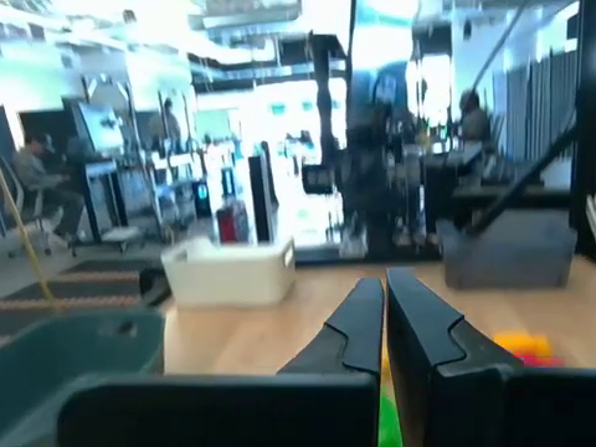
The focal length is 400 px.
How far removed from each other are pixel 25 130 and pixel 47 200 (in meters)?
0.702

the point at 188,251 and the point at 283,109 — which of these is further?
the point at 283,109

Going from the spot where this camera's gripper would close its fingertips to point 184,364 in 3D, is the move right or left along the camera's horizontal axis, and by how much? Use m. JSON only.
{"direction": "left", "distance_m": 0.152}

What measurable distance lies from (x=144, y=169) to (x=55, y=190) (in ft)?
2.809

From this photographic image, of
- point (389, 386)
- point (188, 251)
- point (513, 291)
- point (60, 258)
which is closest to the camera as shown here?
point (389, 386)

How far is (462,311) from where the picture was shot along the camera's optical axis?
52.6 centimetres

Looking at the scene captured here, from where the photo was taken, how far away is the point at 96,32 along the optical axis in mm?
4307

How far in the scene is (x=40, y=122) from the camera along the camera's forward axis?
4.219m

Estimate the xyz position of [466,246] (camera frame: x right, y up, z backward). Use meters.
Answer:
(0.248, -0.034, -0.570)

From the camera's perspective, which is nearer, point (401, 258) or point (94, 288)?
point (401, 258)

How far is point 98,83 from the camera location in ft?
14.386

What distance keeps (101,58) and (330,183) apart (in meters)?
4.545

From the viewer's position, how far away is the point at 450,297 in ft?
1.868

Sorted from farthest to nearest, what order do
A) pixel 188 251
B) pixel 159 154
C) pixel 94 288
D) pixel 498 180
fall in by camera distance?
pixel 159 154 > pixel 94 288 > pixel 498 180 > pixel 188 251

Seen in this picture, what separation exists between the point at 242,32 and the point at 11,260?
10.695 ft

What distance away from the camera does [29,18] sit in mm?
4227

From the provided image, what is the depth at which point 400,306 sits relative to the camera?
3.23 inches

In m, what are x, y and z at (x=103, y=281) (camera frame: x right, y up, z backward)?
(-1.561, -0.470, -3.415)

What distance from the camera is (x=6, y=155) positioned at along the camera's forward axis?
420.6 cm

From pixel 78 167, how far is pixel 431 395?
4822 millimetres

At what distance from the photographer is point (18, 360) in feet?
1.341

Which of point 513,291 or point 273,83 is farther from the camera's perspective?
point 273,83

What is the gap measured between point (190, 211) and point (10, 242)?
6.783ft

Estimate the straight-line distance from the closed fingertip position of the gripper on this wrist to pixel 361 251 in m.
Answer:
0.661

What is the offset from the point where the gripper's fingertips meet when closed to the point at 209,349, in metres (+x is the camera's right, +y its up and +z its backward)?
(-0.130, -0.137, -0.403)

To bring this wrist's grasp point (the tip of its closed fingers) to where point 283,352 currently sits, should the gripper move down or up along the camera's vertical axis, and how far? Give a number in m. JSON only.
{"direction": "down", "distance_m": 0.133}

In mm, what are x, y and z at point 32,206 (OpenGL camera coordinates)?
(-2644, 166, -4301)
